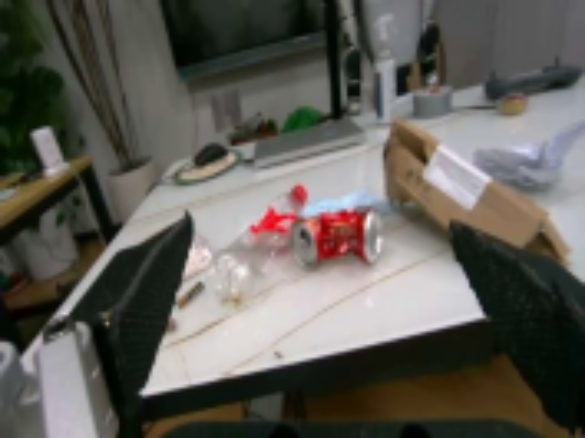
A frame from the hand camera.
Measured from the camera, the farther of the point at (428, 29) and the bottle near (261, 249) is the point at (428, 29).
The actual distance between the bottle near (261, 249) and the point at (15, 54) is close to nine feet.
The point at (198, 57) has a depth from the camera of eight feet.
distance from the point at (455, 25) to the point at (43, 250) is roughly eleven feet
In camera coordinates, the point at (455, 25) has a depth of seven feet.
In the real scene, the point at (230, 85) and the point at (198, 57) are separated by one foot, point to point.
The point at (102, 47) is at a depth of eight feet.
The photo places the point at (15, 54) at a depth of seven feet.
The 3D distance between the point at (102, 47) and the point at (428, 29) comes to eight feet.
